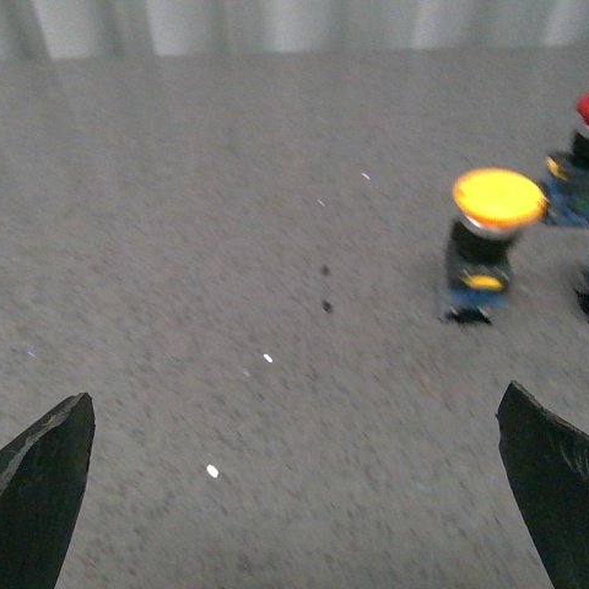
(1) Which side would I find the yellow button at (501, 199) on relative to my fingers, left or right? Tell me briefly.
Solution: Right.
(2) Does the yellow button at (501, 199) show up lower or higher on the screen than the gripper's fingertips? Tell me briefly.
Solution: In the 2D image, the yellow button at (501, 199) appears higher than the gripper's fingertips.
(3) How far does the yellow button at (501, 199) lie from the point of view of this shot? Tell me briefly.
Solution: Somewhere near 0.224 m.
